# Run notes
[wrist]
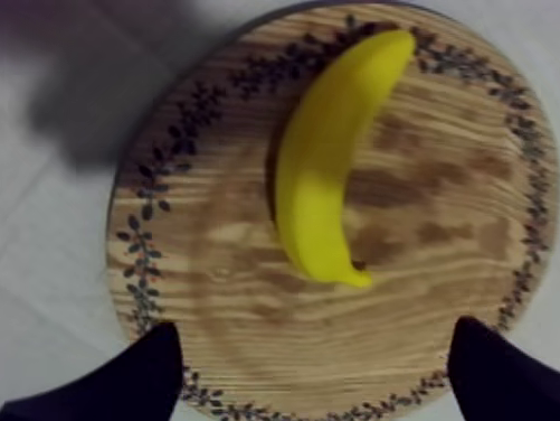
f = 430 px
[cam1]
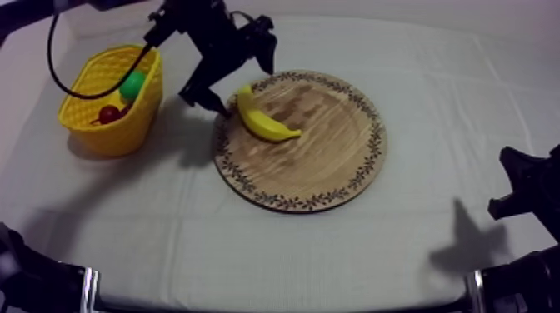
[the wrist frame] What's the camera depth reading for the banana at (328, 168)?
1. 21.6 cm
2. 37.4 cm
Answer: 1
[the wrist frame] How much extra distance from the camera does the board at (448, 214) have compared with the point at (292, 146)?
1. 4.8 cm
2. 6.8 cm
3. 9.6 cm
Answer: 1
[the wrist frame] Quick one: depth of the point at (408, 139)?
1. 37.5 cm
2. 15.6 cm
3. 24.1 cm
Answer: 3
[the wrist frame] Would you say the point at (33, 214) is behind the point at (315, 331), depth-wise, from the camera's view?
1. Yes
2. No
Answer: 2
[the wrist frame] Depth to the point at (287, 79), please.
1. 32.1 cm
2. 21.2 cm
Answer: 2
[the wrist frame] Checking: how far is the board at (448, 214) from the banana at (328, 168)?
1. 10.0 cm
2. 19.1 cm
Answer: 1
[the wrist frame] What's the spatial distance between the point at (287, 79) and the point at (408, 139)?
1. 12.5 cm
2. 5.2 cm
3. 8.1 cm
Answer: 3
